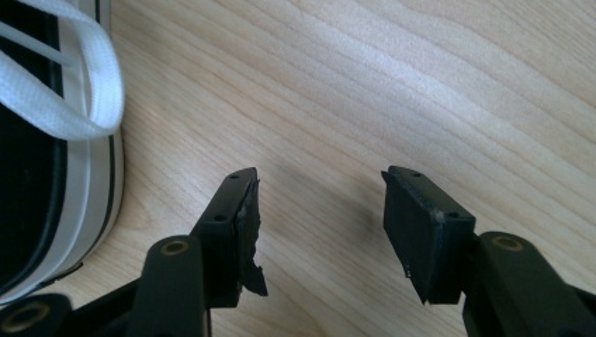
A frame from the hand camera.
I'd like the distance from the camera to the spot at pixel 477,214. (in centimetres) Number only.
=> 11.8
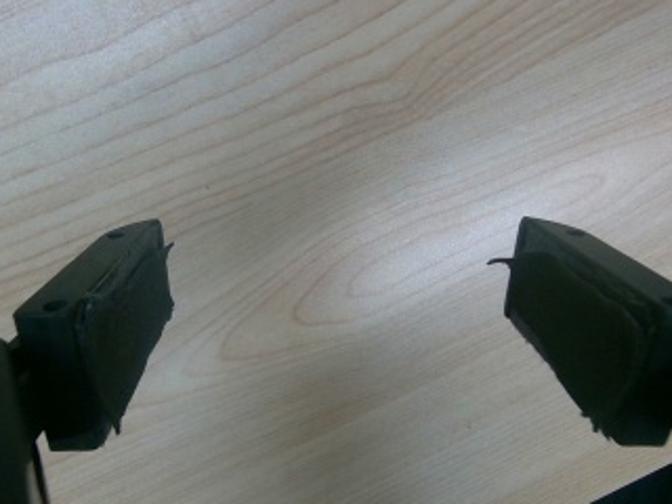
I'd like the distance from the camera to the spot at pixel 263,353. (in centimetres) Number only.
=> 16.7
